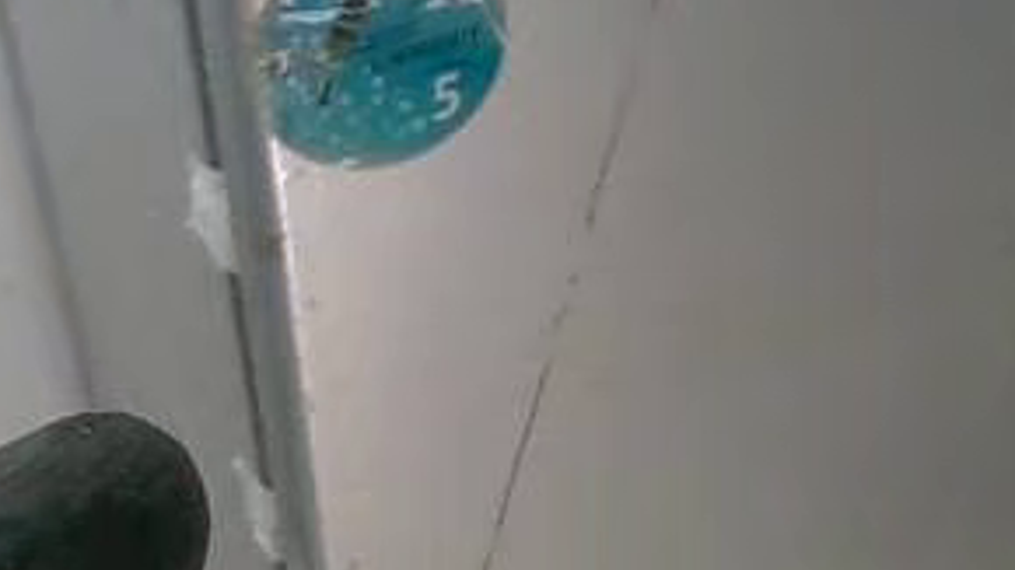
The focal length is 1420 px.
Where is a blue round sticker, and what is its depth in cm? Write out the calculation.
Location: (379, 78)
Edge pixels: (264, 65), (506, 31)
Apparent size = √((506 - 264)² + (65 - 31)²) = 244 px
True size ≈ 7.4 cm
Distance from the camera = focal length × true size / apparent size = 1420 × 7.4 / 244 = 43.1 cm
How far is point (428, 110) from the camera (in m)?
0.43
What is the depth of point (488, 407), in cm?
49.7
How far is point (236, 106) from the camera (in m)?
0.41
